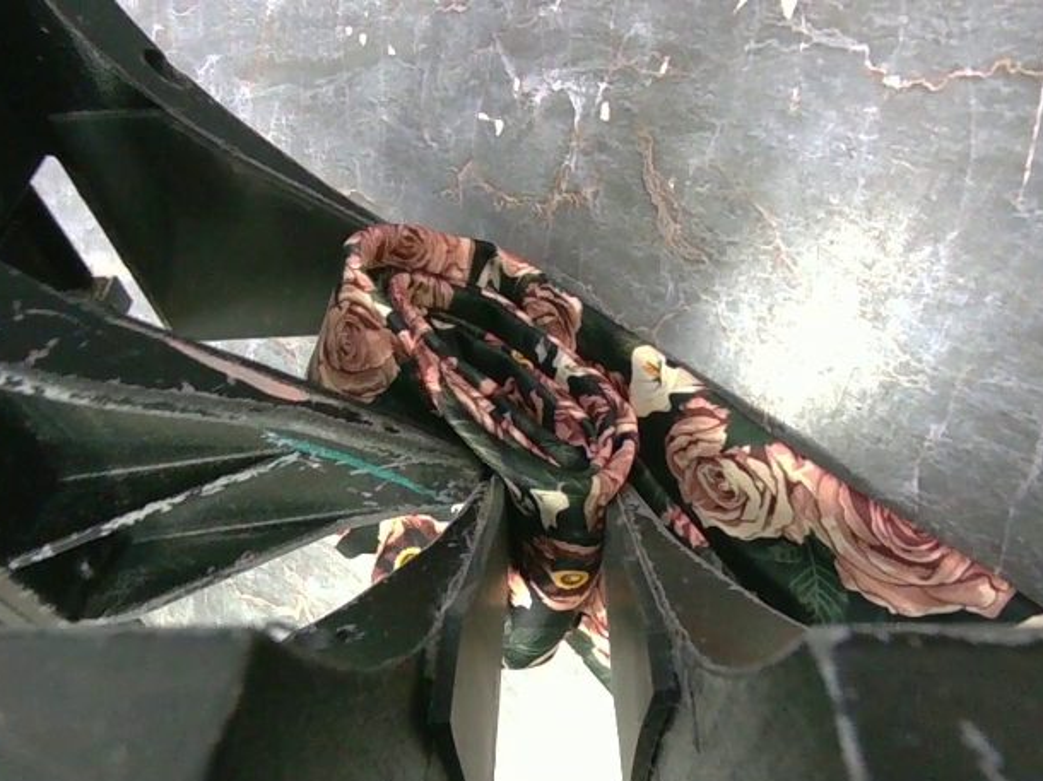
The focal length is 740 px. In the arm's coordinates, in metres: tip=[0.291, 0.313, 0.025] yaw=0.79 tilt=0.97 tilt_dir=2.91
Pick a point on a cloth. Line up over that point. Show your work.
Cloth: at (460, 342)
Spot straight below the gripper: (614, 479)
Error right in the image ≈ -0.018 m
Error up in the image ≈ 0.030 m
Image right, in the arm's axes = (cos(yaw), sin(yaw)) = (cos(0.79), sin(0.79)) = (0.704, 0.710)
Image up, in the arm's axes = (-sin(yaw), cos(yaw)) = (-0.710, 0.704)
Move = error right × image right + error up × image up = -0.018 × (0.704, 0.710) + 0.030 × (-0.710, 0.704) = (-0.034, 0.008) m
New position = tip + move = (0.291, 0.313) + (-0.034, 0.008) = (0.257, 0.321) m
Distance to move = √((-0.034)² + 0.008²) = 0.035 m
Lined up before moving (within 0.02 m)? 0.035 ≥ 0.02, so no
